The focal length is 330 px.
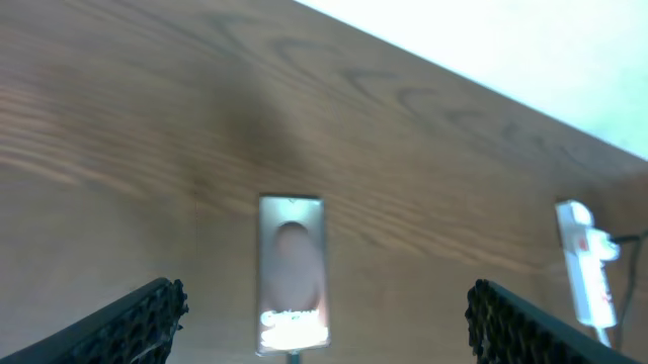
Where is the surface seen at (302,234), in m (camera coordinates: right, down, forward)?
(-0.028, 0.059, 0.376)

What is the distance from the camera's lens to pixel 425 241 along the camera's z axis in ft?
1.496

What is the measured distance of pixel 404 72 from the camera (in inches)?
21.73

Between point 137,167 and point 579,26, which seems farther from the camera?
point 579,26

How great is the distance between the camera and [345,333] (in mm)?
369

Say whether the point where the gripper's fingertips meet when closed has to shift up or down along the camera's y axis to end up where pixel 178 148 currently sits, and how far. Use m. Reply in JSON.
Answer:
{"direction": "up", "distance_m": 0.071}

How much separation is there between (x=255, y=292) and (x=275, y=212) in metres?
0.088

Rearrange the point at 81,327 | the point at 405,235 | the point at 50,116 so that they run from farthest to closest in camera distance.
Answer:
the point at 405,235, the point at 50,116, the point at 81,327

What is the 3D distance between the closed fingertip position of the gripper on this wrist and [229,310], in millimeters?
269

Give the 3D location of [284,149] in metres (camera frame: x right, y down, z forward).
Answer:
(-0.053, -0.041, 0.411)

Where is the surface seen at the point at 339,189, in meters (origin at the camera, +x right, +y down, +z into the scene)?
(0.017, 0.009, 0.426)

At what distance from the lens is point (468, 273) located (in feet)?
1.538

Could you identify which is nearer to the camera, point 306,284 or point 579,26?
point 306,284

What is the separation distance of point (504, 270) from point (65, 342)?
555mm

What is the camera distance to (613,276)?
0.613 metres

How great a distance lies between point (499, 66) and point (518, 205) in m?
0.253

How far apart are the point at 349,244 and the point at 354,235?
14 mm

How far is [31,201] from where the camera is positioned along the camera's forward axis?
0.952 feet

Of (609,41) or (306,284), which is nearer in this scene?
(306,284)

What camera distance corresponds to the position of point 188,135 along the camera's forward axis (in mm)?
368

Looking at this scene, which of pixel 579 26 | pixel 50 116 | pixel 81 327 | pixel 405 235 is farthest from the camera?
pixel 579 26

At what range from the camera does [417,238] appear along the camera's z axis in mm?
452

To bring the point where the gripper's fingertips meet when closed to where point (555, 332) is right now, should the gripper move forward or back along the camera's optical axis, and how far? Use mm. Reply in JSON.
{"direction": "back", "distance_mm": 31}

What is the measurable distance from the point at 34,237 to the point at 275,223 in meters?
0.215

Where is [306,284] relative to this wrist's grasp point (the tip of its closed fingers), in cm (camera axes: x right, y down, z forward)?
(-2.1, 7.8, 26.4)

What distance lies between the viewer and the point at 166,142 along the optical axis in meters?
0.356

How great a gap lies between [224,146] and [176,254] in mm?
130
